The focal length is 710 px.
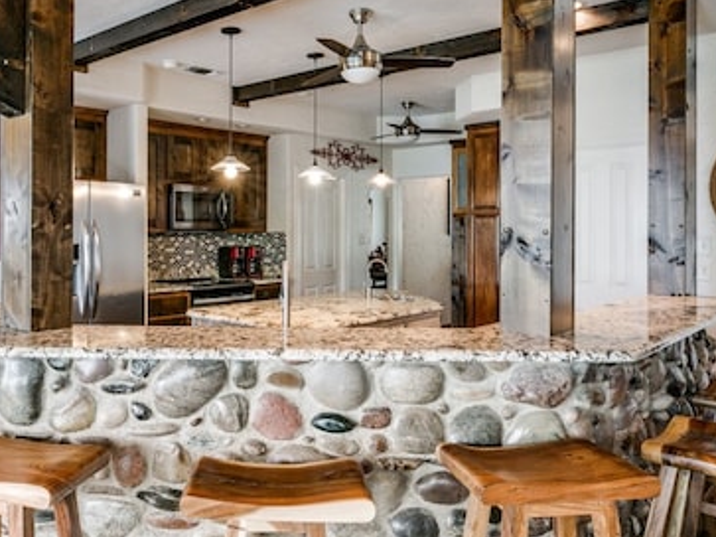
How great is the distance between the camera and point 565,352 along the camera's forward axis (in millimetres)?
2009

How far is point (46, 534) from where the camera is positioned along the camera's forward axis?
198 centimetres

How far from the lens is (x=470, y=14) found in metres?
4.05

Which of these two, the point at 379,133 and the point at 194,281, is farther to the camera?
the point at 379,133

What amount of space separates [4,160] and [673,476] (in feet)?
7.65

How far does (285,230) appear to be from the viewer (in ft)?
22.5

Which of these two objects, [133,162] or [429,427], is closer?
[429,427]

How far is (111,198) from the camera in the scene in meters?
4.92

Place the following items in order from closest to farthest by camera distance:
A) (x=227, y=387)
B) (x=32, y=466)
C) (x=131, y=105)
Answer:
(x=32, y=466)
(x=227, y=387)
(x=131, y=105)

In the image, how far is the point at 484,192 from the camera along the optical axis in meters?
6.26

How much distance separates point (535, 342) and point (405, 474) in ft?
1.75

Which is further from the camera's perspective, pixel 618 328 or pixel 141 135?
pixel 141 135

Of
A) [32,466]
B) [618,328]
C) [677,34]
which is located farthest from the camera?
[677,34]

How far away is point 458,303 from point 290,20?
3.28 metres

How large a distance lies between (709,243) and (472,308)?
2181 mm

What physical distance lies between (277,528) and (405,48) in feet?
12.3

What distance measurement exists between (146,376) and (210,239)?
16.0 ft

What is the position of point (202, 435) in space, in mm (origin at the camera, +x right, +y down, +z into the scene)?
(-441, 469, 1963)

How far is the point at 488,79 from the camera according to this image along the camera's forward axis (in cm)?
552

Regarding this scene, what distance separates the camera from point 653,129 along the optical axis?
378 cm

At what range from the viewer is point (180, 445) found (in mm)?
1956

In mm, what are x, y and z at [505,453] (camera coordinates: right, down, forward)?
(377, 481, 1953)

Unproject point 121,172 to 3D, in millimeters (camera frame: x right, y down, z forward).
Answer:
(-1878, -760, 5377)
